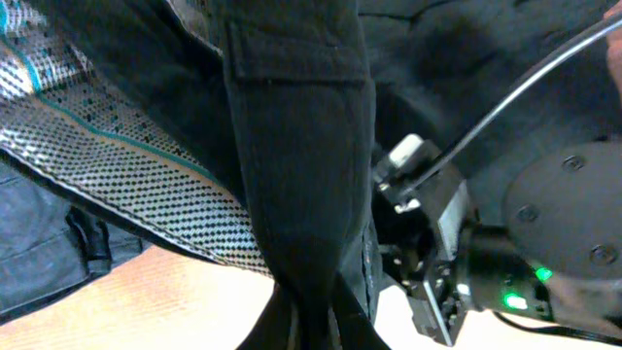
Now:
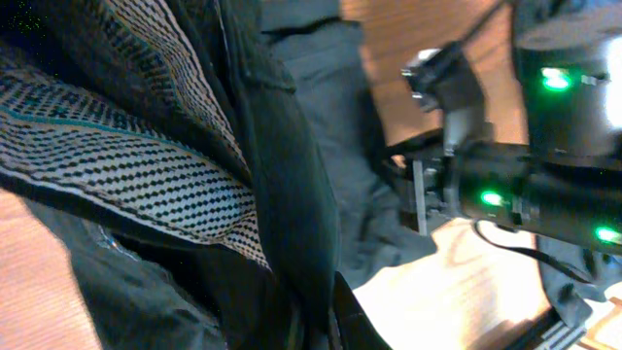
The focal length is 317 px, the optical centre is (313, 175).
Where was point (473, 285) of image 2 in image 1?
out of view
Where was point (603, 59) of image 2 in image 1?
out of view
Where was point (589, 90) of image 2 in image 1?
out of view
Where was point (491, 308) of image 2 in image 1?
out of view
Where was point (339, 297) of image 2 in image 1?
on the gripper
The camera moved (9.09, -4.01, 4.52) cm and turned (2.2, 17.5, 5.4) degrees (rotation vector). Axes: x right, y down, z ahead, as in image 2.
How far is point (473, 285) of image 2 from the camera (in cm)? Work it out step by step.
Match in image 1: out of view, so can't triangulate
Depth ≈ 41.5 cm
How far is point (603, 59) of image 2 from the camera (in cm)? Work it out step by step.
Match in image 1: out of view, so can't triangulate
Depth ≈ 12.3 cm
